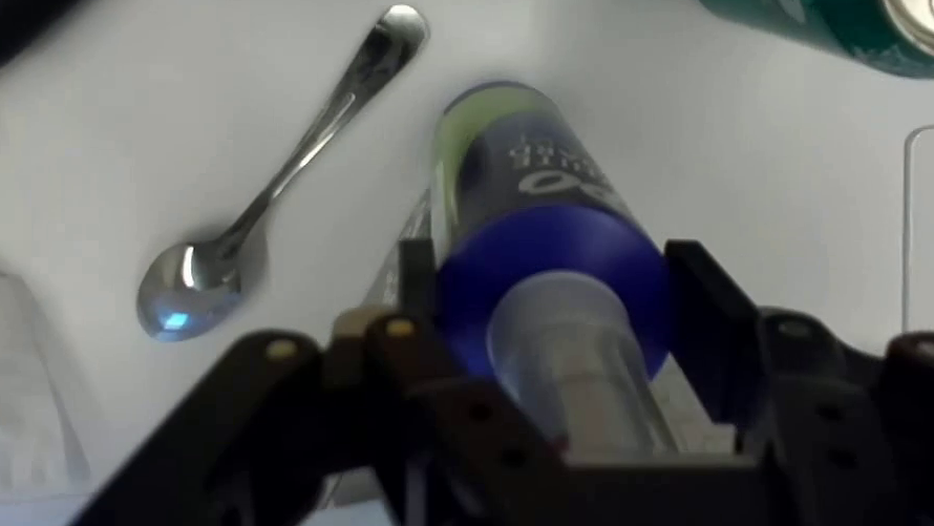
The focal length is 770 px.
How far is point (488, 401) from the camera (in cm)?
9.8
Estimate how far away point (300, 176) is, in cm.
30.9
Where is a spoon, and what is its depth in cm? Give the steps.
Location: (188, 301)
Edge pixels: (149, 333), (427, 34)
Size in the image = √((427 − 149)² + (333 − 34)²) = 408 px
Actual size ≈ 16.8 cm
Distance = focal length × actual size ÷ size in the image = 770 × 16.8 ÷ 408 = 31.7 cm
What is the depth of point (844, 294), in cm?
32.1
